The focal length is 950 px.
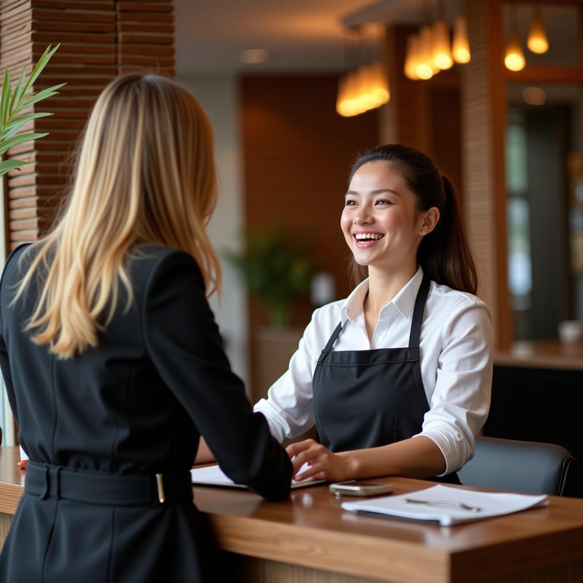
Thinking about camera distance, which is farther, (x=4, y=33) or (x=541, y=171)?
(x=541, y=171)

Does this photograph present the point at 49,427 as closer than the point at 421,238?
Yes

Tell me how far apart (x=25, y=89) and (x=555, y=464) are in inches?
70.3

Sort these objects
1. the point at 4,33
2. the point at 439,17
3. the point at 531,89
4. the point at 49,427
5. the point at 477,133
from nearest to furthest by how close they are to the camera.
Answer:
1. the point at 49,427
2. the point at 4,33
3. the point at 477,133
4. the point at 439,17
5. the point at 531,89

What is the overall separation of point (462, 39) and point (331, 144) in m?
5.15

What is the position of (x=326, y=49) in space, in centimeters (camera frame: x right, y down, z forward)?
(36, -249, 980)

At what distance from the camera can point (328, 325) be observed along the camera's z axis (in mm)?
2625

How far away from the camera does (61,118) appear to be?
11.1 ft

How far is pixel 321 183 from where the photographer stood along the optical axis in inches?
443

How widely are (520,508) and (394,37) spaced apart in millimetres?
7349

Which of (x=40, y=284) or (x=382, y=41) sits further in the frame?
(x=382, y=41)

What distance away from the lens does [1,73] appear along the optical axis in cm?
356

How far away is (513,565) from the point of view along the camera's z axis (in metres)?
1.52

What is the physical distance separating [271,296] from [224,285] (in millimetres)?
689

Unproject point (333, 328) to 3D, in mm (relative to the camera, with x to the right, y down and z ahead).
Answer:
(115, 103, 2621)

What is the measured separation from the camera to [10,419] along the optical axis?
345cm

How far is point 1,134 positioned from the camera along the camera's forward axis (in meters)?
2.79

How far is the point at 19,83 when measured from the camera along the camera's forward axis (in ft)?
8.87

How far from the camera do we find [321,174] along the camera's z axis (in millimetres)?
11250

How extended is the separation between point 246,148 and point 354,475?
9.23 m

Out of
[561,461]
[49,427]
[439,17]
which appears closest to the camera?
[49,427]

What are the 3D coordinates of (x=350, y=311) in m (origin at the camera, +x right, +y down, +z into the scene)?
(0.16, 0.05, 2.56)

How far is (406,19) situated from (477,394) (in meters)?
6.66
